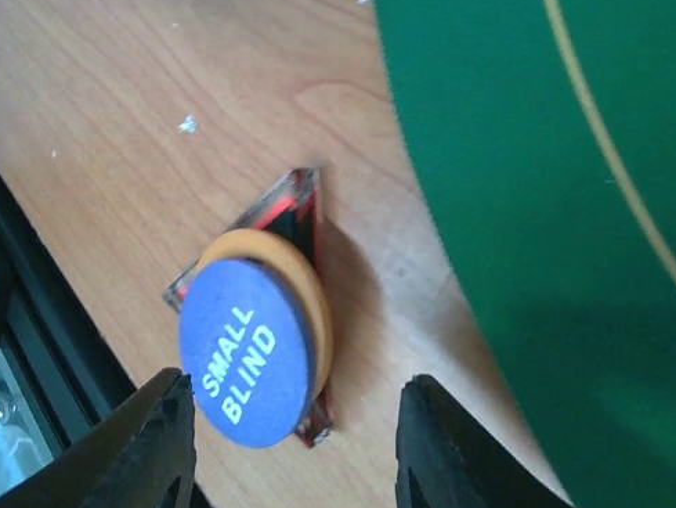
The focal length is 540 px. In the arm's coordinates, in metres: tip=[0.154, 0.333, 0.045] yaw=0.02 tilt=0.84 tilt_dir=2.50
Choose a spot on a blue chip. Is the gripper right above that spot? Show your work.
Blue chip: at (246, 339)
Going straight down, the gripper lands at: (410, 350)
Gap right in the image ≈ -0.034 m
Gap up in the image ≈ 0.001 m
Image right, in the arm's axes = (cos(yaw), sin(yaw)) = (cos(0.02), sin(0.02)) = (1.000, 0.020)
Image up, in the arm's axes = (-sin(yaw), cos(yaw)) = (-0.020, 1.000)
Move = gap right × image right + gap up × image up = -0.034 × (1.000, 0.020) + 0.001 × (-0.020, 1.000) = (-0.034, 0.000) m
Goal = tip + move = (0.154, 0.333) + (-0.034, 0.000) = (0.120, 0.333) m
Length of the move = √((-0.034)² + 0.000²) = 0.034 m
Lined up (within 0.02 m)? 0.034 ≥ 0.02, so no
